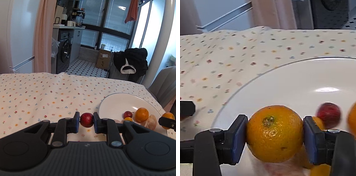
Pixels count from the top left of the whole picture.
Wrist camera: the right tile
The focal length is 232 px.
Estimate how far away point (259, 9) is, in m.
1.226
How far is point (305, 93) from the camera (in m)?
0.250
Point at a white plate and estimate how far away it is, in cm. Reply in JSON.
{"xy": [301, 74], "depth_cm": 25.7}
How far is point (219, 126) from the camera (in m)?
0.216
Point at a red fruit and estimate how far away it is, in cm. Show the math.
Position in the image: (329, 111)
Endpoints: (321, 120), (339, 107)
Size in pixels = sqrt((339 - 321)^2 + (120 - 107)^2) = 22 px
Physical size ≈ 2.2 cm
Distance = focal length * physical size / size in pixels = 232 * 2.2 / 22 = 23.2 cm
